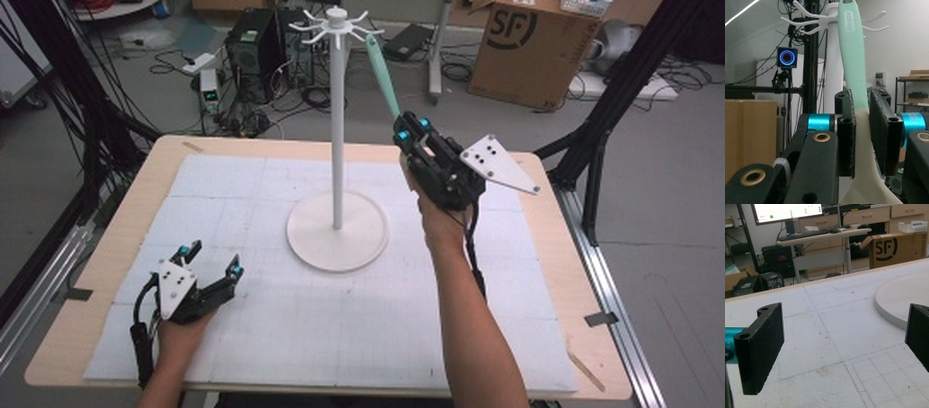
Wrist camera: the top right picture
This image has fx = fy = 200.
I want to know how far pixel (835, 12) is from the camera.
0.209 m
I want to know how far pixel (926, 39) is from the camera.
2.926 m
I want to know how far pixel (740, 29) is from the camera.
2.731 m
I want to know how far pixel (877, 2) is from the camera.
3.594 m
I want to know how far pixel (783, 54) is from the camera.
1.264 m
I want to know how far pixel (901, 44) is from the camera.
3.211 m
